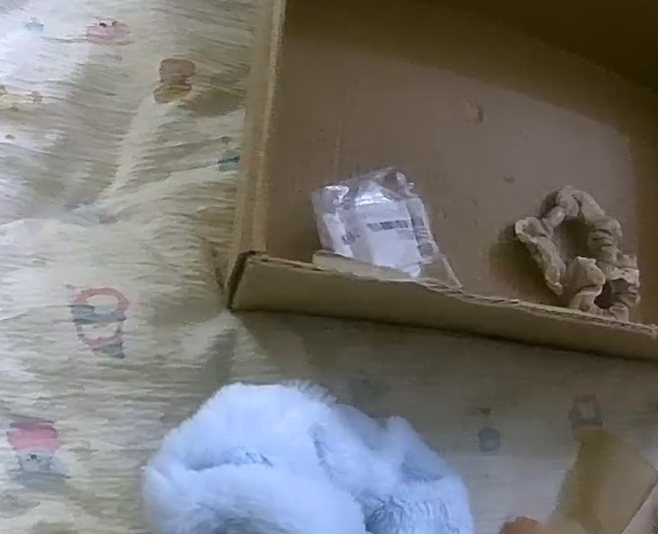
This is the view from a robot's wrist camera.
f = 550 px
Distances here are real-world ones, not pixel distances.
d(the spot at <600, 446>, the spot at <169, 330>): 18.5cm.
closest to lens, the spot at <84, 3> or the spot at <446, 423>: The spot at <446, 423>.
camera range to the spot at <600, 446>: 20.9cm.
